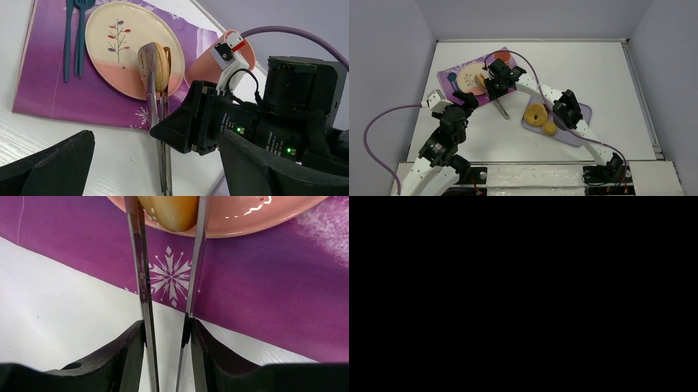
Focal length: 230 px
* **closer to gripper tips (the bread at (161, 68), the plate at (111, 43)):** The bread.
